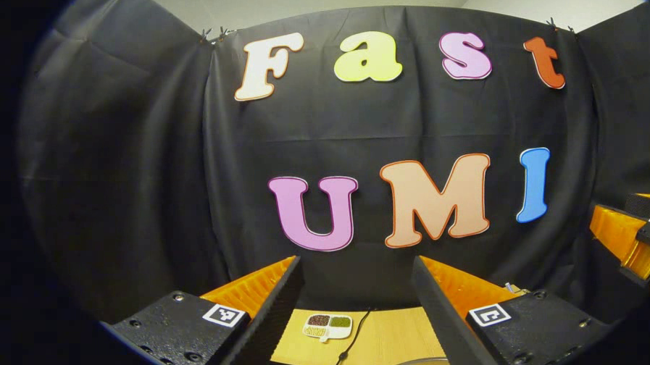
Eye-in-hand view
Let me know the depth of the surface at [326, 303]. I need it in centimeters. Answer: It's about 78.3 cm away.
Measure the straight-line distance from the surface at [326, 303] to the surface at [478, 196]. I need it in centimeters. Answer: I get 69.4 cm.
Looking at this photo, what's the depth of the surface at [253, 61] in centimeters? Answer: The depth is 79.0 cm.
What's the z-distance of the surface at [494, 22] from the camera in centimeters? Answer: It's 51.0 cm away.
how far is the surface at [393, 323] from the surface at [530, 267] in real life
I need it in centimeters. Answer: They're about 53.5 cm apart.
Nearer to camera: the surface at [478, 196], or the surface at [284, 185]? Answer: The surface at [478, 196] is the nearer one.
